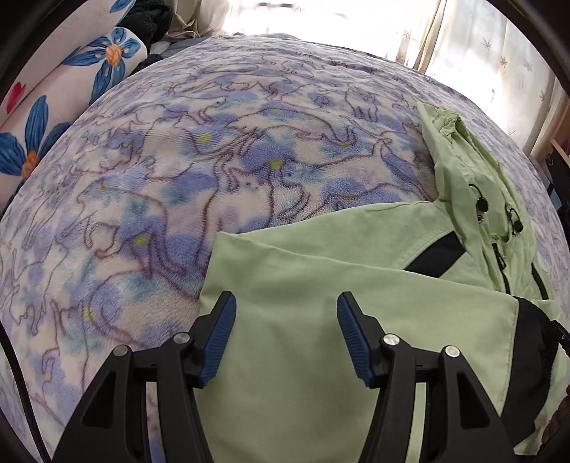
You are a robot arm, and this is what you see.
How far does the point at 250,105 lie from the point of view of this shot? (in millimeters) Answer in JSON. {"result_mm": 234}
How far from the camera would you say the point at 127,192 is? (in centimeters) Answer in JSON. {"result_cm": 16.2}
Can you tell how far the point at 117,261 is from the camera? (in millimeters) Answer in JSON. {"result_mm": 131}
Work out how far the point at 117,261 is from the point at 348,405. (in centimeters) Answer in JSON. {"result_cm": 18.5}
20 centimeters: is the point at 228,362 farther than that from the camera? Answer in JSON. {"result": false}
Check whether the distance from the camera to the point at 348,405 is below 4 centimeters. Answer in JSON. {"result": false}
